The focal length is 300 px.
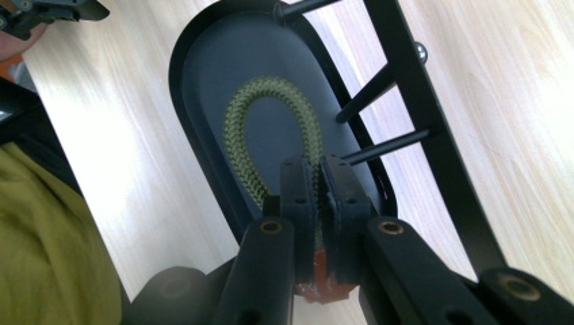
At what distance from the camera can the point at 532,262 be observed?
303 mm

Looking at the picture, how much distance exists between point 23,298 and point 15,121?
27.9 cm

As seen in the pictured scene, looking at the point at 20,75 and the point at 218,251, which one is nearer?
the point at 218,251

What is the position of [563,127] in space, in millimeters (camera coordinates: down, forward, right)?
(-35, 297, 282)

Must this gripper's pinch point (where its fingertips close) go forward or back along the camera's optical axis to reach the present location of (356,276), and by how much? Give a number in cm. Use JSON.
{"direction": "back", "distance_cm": 3.2}

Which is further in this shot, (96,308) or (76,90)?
(96,308)

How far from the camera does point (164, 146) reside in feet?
1.00

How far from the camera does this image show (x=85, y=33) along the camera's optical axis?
30.3 cm

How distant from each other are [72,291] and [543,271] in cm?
51.9

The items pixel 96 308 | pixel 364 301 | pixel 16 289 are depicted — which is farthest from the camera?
pixel 96 308

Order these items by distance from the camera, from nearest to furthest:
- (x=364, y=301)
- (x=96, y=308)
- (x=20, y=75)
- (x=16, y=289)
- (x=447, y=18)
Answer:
(x=364, y=301) < (x=447, y=18) < (x=16, y=289) < (x=96, y=308) < (x=20, y=75)

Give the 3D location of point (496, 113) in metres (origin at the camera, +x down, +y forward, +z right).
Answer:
(-0.050, 0.299, 0.214)

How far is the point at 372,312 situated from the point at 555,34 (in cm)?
37.7

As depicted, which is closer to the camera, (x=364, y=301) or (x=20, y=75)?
(x=364, y=301)

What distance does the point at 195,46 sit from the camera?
29.9 centimetres

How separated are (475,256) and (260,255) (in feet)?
0.30

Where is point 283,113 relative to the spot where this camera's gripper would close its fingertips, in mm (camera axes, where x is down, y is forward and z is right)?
(-57, 188, -12)

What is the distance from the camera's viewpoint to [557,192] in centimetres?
29.9

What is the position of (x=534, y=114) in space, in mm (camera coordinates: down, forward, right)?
(-49, 298, 252)

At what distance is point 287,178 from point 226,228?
228 mm

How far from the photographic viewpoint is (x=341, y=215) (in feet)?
0.25

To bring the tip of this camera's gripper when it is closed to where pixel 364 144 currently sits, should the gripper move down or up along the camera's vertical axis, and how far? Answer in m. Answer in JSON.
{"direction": "up", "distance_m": 0.024}

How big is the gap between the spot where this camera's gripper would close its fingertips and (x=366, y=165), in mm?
200

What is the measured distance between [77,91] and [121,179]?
0.335 feet

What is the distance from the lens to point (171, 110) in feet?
1.00

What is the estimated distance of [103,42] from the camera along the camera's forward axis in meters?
0.30

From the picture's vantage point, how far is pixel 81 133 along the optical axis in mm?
304
